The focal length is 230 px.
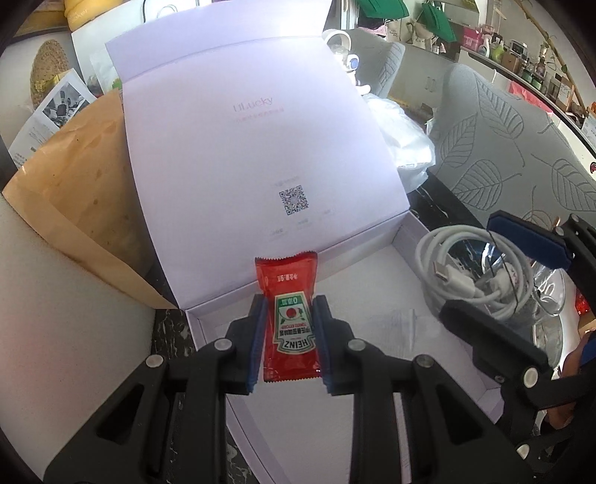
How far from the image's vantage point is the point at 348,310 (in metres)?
0.206

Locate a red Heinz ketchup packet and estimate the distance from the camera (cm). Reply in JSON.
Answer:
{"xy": [289, 317], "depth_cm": 11.6}

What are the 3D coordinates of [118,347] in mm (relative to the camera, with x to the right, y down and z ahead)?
(-156, 98, 147)

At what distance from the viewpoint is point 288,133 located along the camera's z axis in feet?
0.569

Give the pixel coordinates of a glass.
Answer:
(548,290)

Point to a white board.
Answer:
(56,354)

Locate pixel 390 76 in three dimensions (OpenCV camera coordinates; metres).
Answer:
(0.213, -0.345, 0.360)

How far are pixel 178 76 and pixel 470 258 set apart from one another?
390 millimetres

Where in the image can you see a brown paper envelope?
[82, 209]

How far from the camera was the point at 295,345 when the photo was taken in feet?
0.362

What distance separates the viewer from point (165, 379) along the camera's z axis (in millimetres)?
57

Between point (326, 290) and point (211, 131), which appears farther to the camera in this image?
point (326, 290)

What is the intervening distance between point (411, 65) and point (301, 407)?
7.911 ft

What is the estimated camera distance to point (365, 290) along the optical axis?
21.6cm

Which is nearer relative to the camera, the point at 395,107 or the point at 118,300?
the point at 118,300

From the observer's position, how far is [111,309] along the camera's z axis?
0.153 meters

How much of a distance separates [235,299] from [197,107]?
0.164 metres

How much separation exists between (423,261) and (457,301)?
25 mm

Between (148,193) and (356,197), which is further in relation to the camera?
(356,197)

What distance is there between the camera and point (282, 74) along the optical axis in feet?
0.571

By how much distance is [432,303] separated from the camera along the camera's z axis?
3.12 inches

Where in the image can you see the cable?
[481, 276]

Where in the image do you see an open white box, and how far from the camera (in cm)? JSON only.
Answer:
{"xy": [440, 346], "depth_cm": 17.5}
